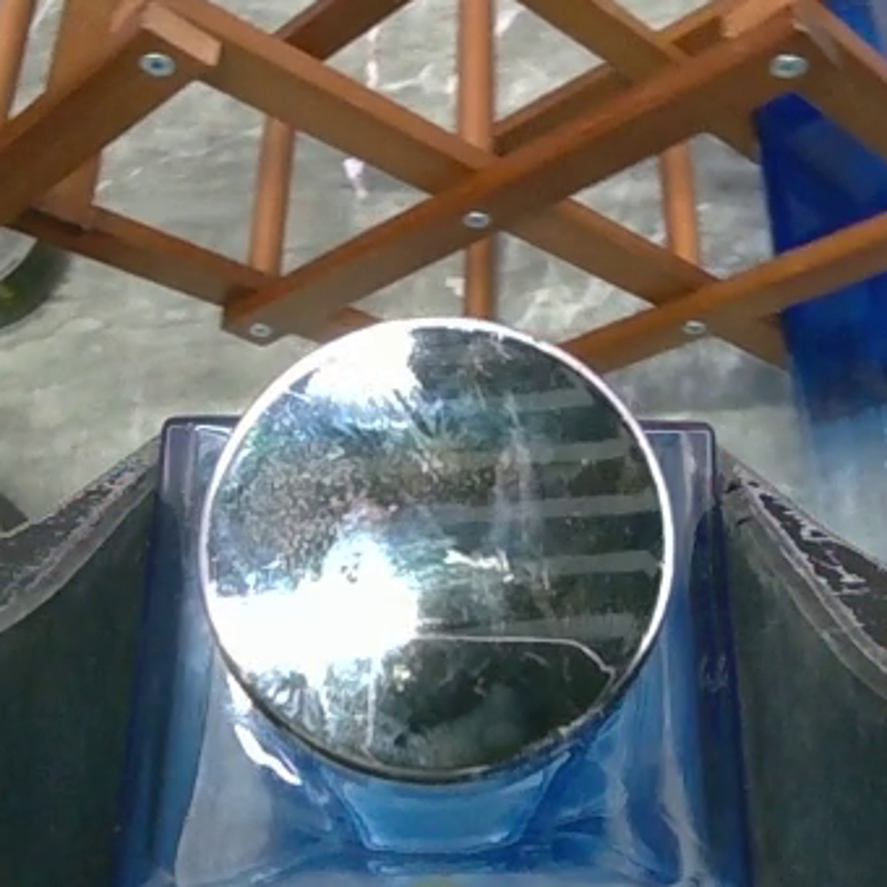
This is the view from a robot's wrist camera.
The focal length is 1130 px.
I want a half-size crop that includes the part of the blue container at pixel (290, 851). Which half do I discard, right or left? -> right
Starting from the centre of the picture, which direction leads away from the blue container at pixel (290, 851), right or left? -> right
